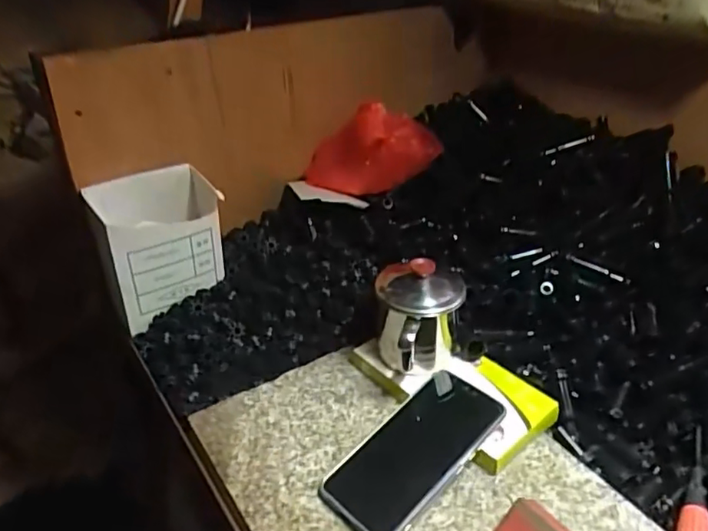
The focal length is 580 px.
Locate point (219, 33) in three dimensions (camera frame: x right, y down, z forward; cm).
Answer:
(-13.7, -23.6, 58.4)

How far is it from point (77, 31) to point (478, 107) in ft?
2.540

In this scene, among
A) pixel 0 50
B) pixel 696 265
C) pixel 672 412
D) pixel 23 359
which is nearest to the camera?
pixel 672 412

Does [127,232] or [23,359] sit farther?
[23,359]

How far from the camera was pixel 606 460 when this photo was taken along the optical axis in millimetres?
499

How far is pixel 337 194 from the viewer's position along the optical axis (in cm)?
72.2

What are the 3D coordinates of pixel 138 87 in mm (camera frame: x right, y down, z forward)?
(-220, -183, 589)

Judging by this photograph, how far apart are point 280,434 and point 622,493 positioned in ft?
0.948

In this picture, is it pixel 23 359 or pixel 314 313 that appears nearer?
pixel 314 313

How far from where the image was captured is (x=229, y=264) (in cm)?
67.9

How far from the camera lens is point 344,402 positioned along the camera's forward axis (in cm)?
54.5

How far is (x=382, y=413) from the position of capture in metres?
0.535

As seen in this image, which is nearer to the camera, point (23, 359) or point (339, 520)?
point (339, 520)

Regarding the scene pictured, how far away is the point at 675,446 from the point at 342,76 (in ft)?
2.252

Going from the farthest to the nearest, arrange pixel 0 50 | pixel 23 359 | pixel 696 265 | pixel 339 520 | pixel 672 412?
pixel 23 359 → pixel 0 50 → pixel 696 265 → pixel 672 412 → pixel 339 520

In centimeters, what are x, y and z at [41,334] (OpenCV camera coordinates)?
(-54.9, 12.1, 101.0)

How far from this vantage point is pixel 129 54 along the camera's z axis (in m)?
0.564

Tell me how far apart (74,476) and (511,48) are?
3.658ft

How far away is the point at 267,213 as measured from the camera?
74.2 centimetres

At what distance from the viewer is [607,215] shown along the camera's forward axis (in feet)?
2.126

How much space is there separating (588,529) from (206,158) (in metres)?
0.509

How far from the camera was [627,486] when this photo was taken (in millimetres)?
477

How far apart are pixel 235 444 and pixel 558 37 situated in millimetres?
627
